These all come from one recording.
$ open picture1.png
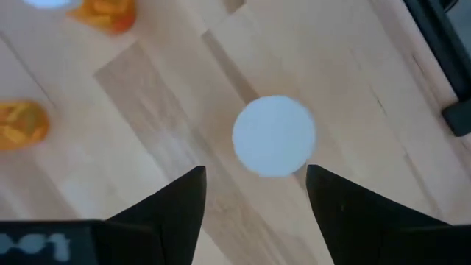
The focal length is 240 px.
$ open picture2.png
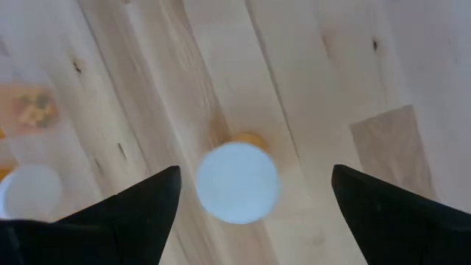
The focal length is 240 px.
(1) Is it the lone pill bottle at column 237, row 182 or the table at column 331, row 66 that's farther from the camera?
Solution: The table.
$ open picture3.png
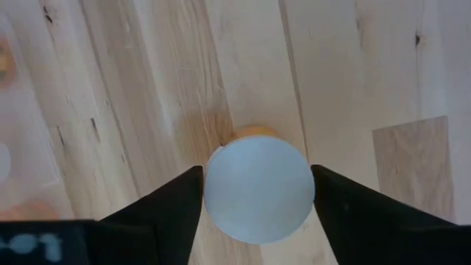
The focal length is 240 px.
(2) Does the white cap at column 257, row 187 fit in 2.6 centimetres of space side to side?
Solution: No.
